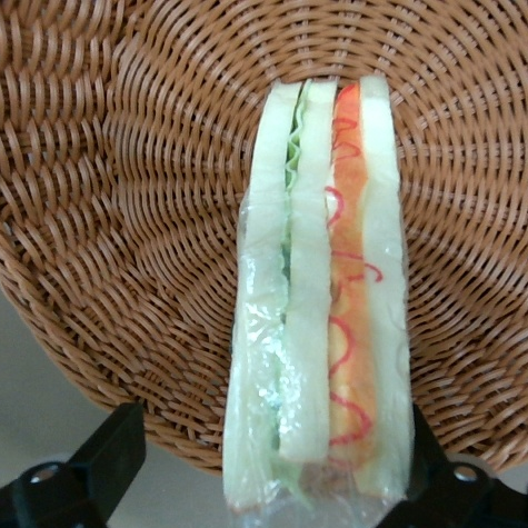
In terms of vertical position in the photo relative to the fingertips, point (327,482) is further down.
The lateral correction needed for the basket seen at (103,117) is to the left.
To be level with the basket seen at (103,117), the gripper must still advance 6 cm.
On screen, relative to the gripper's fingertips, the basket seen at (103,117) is higher.
